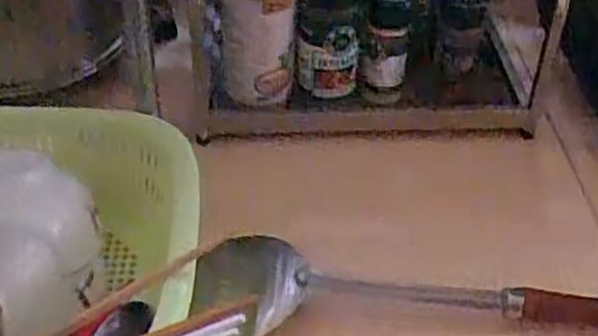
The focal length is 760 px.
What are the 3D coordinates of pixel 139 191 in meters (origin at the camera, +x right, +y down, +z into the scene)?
(-0.118, 0.017, 0.564)

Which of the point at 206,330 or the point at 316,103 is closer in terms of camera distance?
the point at 206,330

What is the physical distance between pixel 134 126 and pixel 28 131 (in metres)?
0.088

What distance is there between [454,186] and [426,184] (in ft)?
0.077

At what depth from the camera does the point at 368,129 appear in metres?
0.683

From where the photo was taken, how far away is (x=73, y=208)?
1.703 feet

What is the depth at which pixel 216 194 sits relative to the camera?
25.22 inches

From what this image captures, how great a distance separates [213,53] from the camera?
64.9cm

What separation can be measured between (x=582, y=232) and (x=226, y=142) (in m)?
0.305

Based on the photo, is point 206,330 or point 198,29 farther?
point 198,29

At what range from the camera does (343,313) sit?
52.2 centimetres

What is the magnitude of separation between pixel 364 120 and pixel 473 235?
0.145m

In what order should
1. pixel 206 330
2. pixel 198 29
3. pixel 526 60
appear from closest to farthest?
pixel 206 330 < pixel 198 29 < pixel 526 60

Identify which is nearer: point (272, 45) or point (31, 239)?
point (31, 239)

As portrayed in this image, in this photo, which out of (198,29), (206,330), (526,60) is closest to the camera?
(206,330)

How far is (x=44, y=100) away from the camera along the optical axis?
700 mm

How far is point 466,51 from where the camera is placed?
2.306 feet

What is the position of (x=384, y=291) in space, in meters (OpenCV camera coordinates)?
(0.058, 0.084, 0.524)

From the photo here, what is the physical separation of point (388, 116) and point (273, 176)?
0.393 ft

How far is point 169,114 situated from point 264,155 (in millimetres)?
91

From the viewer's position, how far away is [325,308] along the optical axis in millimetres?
521

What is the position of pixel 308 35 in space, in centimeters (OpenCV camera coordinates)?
(0.9, -11.5, 65.2)

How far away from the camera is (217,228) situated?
2.058 ft
